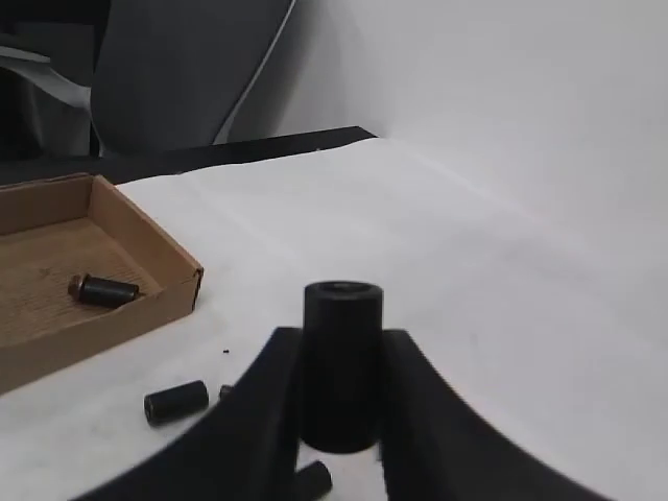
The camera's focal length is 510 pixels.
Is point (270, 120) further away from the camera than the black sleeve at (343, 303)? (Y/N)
Y
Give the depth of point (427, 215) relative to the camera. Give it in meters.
0.630 meters
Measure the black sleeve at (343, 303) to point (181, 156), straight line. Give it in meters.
0.559 meters
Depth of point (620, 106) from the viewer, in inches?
24.1 inches
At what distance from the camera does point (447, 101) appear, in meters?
0.764 meters
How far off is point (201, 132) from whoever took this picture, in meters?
0.940 meters
